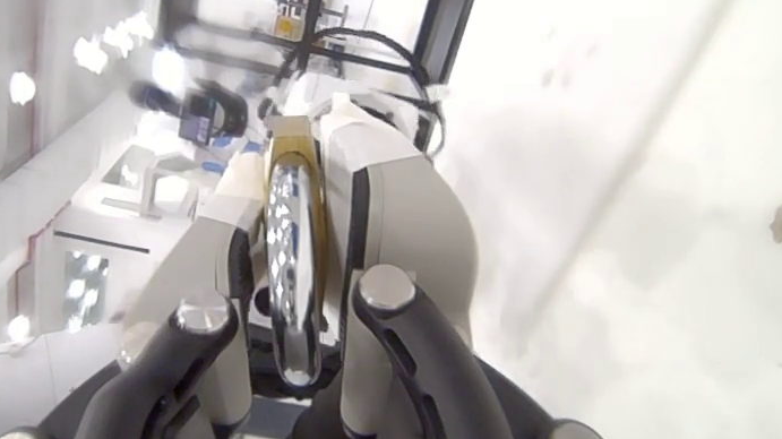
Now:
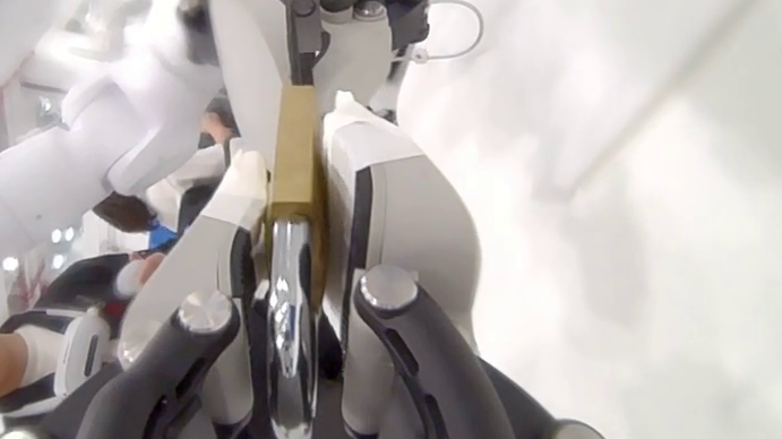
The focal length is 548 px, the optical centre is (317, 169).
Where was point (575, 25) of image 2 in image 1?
[528, 175]
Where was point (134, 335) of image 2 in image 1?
on the gripper
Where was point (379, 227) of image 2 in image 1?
moved
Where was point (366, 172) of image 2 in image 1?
moved
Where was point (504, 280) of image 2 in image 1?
hidden
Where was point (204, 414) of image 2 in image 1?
on the gripper
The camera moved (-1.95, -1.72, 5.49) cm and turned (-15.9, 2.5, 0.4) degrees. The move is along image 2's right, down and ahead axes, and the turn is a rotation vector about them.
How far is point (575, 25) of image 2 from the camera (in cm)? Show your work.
In image 1: (528, 175)
Lens distortion: small
With the camera's turn undone = (528, 175) rotated by (15.9, -2.5, -0.4) degrees = (507, 19)
Disparity in x = 507 - 575 = -68 px
Pixels from centre = 507 - 317 = 190 px
Depth = (focal length * move right - pixels from centre * move ahead) / disparity = (548 * (-1.95) - 190 * 5.49) / (-68) = (-1068.6 - 1043.1) / (-68) = -2111.7 / (-68) = 31.1 cm
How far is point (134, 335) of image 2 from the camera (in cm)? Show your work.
In image 1: it moves with the camera, so can't triangulate
Depth by eye ~ 8.7 cm
